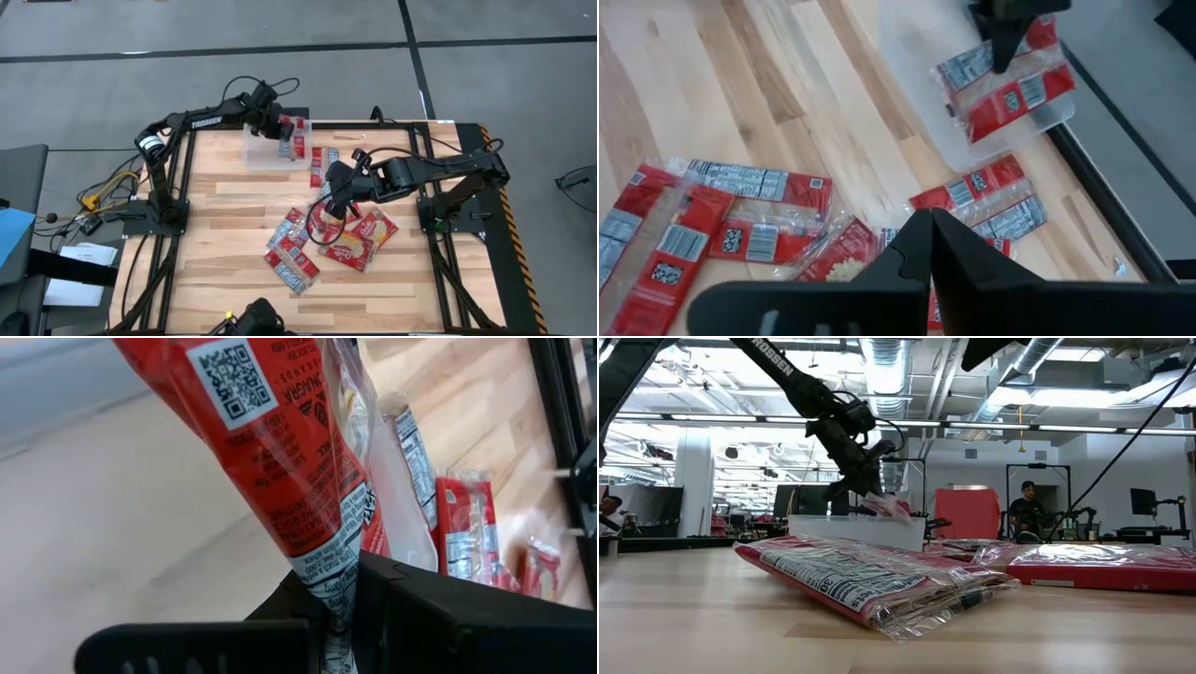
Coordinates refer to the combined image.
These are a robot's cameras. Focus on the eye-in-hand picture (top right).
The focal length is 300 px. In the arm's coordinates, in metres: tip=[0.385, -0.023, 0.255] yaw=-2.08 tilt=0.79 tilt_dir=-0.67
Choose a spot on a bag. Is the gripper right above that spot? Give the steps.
Bag: pixel (1020, 93)
Going straight down, the gripper lands at: (873, 277)
Offset right in the image ~ 0.155 m
Offset up in the image ~ 0.196 m
Image right, in the arm's axes = (cos(yaw), sin(yaw)) = (cos(-2.08), sin(-2.08)) = (-0.487, -0.873)
Image up, in the arm's axes = (-sin(yaw), cos(yaw)) = (0.873, -0.487)
Move = offset right * image right + offset up * image up = 0.155 * (-0.487, -0.873) + 0.196 * (0.873, -0.487) = (0.096, -0.231) m
Target = tip + move = (0.385, -0.023) + (0.096, -0.231) = (0.481, -0.254) m
Distance to move = sqrt(0.096**2 + (-0.231)**2) = 0.250 m
Lined up (within 0.02 m)? 0.250 >= 0.02, so no
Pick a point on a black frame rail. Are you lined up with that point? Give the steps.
Black frame rail: pixel (1122, 215)
Going straight down, the gripper lands at: (873, 277)
Offset right in the image ~ 0.351 m
Offset up in the image ~ 0.087 m
Image right, in the arm's axes = (cos(yaw), sin(yaw)) = (cos(-2.08), sin(-2.08)) = (-0.487, -0.873)
Image up, in the arm's axes = (-sin(yaw), cos(yaw)) = (0.873, -0.487)
Move = offset right * image right + offset up * image up = 0.351 * (-0.487, -0.873) + 0.087 * (0.873, -0.487) = (-0.095, -0.349) m
Target = tip + move = (0.385, -0.023) + (-0.095, -0.349) = (0.290, -0.372) m
Distance to move = sqrt((-0.095)**2 + (-0.349)**2) = 0.362 m
Lined up (within 0.02 m)? 0.362 >= 0.02, so no
